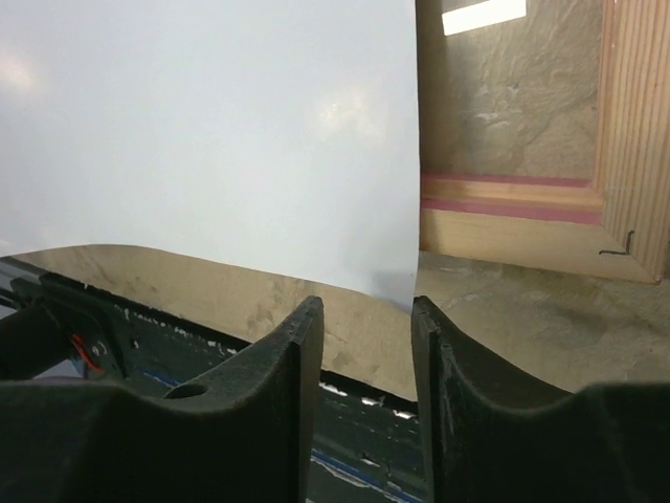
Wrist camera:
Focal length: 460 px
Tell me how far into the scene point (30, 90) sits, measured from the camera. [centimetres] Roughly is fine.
27

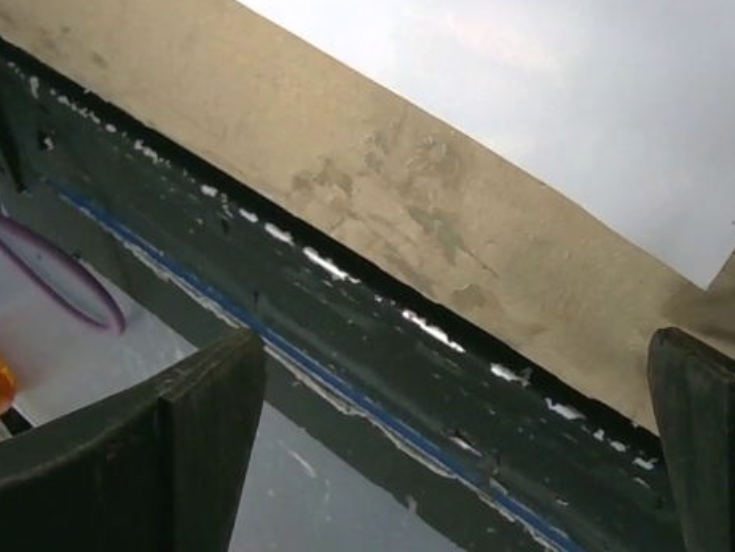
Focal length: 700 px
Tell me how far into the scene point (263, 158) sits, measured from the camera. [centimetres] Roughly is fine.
23

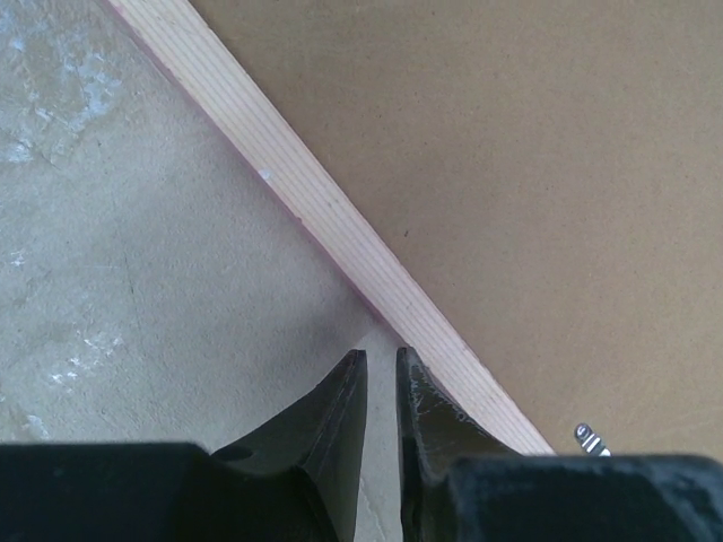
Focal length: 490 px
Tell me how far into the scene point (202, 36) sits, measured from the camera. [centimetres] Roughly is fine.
13

